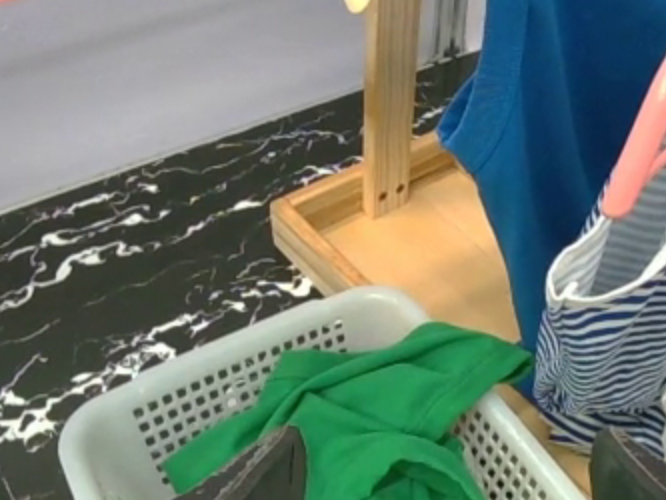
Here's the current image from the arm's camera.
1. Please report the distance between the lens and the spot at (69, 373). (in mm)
683 millimetres.
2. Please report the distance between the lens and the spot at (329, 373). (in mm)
527 millimetres.
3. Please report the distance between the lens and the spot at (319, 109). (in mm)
951 millimetres.
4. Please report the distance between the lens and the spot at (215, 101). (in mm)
926 millimetres.
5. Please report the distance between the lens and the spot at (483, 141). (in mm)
446 millimetres.
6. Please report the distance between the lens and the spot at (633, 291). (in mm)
331 millimetres.
